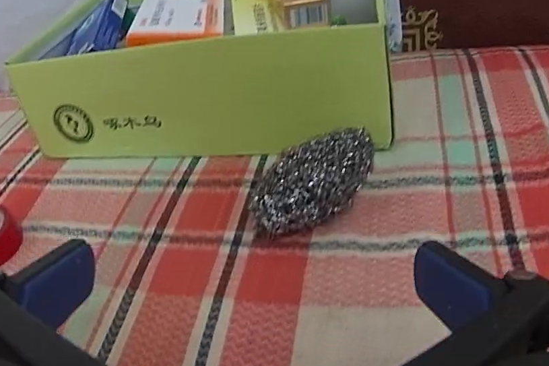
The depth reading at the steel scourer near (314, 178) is 10 inches.
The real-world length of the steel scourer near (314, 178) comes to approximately 3 inches.
